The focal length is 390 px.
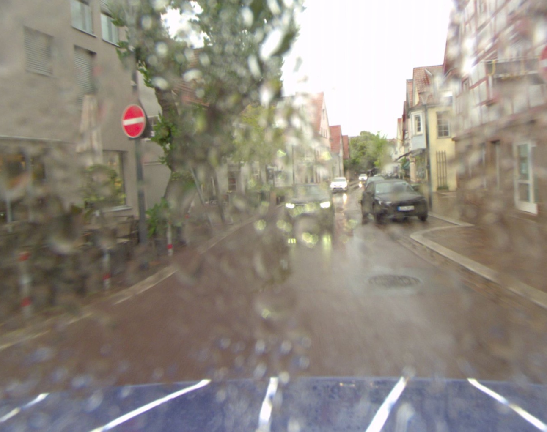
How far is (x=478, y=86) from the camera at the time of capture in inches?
549

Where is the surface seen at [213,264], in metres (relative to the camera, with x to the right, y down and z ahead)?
(-1.24, 1.00, 8.21)

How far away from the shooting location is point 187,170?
1313cm

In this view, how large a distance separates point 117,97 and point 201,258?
9859 millimetres

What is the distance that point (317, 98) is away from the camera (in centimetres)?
5855

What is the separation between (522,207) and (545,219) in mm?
1875

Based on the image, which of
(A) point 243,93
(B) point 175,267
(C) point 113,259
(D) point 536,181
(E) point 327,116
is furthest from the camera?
(E) point 327,116

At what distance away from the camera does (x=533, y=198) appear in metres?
10.7

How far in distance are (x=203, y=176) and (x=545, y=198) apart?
9.92m

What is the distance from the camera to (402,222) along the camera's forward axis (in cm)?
1412

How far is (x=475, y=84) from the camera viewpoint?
1416 centimetres

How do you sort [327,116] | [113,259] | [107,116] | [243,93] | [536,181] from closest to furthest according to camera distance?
[113,259], [536,181], [243,93], [107,116], [327,116]

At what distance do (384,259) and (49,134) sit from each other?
36.4 ft

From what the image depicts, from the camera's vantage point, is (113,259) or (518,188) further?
(518,188)

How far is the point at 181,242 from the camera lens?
32.9ft

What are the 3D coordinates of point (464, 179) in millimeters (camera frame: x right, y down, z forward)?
(8204, -1594, 16390)

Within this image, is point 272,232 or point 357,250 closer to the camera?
point 357,250

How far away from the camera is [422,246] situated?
29.8 ft

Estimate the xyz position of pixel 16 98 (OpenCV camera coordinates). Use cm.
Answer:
(-765, -353, 1129)

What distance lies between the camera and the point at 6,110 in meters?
11.0

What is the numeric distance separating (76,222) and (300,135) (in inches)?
1647

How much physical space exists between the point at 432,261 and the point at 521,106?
6213mm
